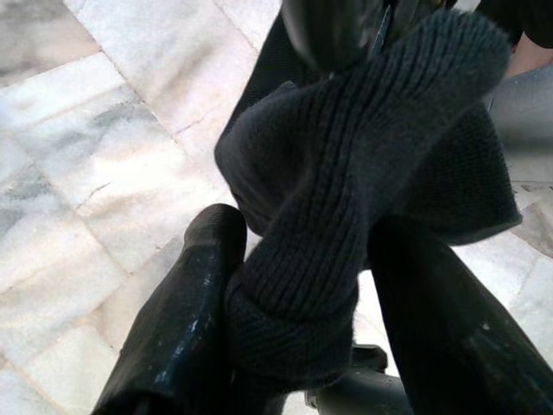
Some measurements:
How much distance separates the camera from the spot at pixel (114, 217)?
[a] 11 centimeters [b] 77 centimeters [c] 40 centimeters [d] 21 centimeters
[b] 77 centimeters
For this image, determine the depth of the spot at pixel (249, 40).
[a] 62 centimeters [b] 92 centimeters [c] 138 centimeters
[b] 92 centimeters
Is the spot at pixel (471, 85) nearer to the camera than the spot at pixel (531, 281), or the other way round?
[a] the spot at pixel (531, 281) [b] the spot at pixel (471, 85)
[b] the spot at pixel (471, 85)
